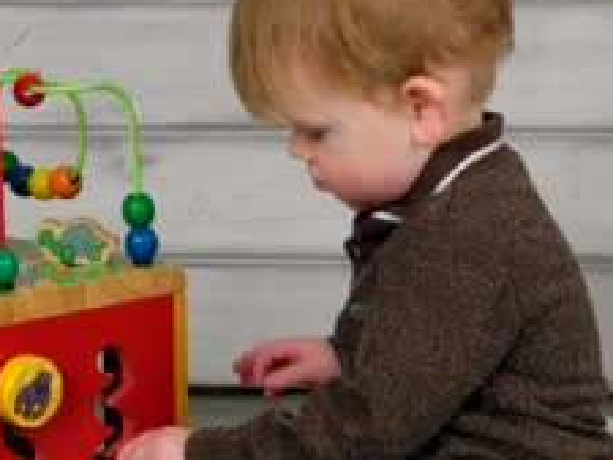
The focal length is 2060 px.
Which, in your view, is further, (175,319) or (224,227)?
(224,227)

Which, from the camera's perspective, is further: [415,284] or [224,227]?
[224,227]

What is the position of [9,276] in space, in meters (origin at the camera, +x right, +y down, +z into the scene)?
(-0.21, 0.03, 1.42)

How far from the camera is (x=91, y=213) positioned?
248 centimetres

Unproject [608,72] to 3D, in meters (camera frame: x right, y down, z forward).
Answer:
(0.35, -0.18, 2.40)

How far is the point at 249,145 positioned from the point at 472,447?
1032 mm

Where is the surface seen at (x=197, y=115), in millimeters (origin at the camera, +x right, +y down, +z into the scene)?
(-128, -134, 2431)

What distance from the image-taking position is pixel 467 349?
140cm

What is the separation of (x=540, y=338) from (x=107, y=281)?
1.02 ft

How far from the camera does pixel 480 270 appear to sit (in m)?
1.41

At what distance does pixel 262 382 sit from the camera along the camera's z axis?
1.70 metres

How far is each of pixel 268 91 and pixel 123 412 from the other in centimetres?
27

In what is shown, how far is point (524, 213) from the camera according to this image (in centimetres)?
145

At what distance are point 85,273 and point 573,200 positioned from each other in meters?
1.04

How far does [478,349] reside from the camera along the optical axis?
1408mm

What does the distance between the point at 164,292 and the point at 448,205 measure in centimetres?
23

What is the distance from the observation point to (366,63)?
4.64 feet

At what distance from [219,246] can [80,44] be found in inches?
11.4

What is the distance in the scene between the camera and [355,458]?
1409mm

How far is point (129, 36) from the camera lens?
2.42 meters

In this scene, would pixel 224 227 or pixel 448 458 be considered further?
pixel 224 227
